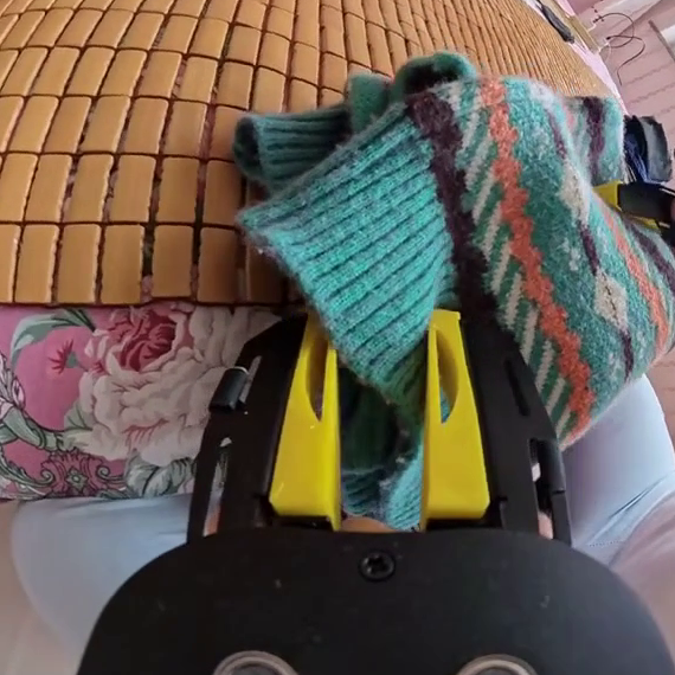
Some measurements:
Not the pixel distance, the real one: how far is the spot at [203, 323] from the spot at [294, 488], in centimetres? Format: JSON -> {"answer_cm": 14.7}
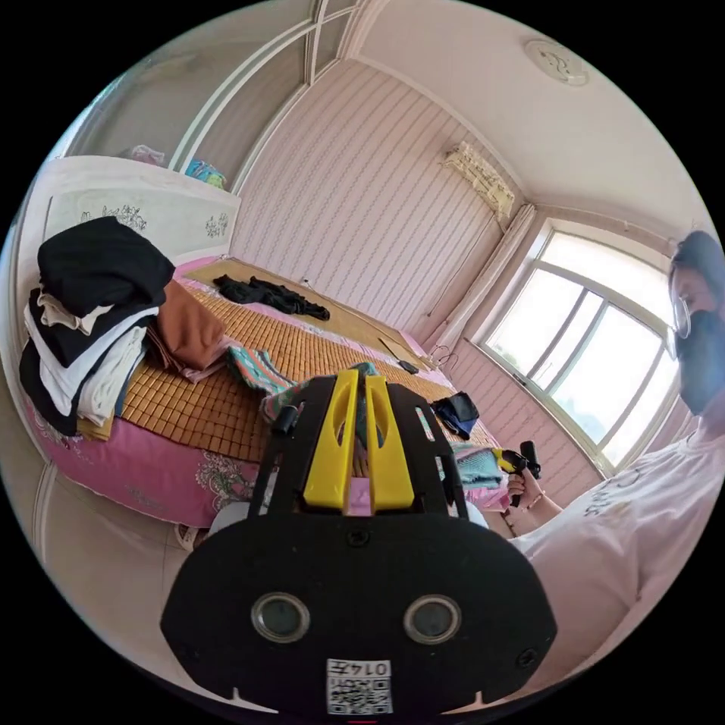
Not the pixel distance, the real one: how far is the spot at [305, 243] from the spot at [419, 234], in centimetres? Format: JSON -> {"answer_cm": 142.0}
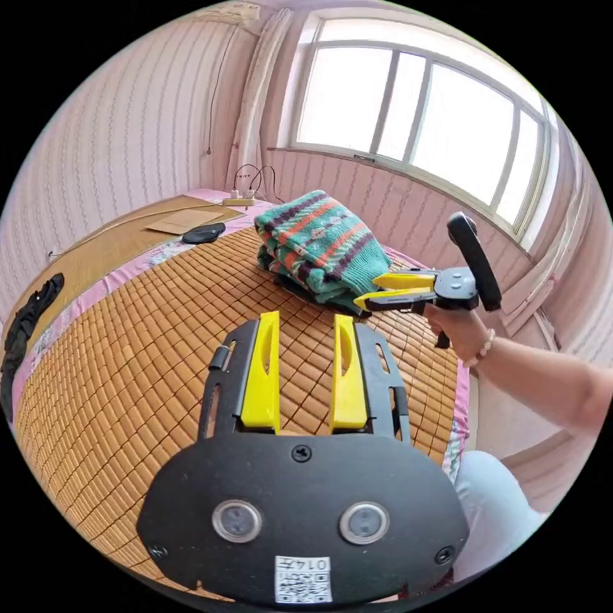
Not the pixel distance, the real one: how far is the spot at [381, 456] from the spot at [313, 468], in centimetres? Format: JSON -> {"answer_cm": 2.2}
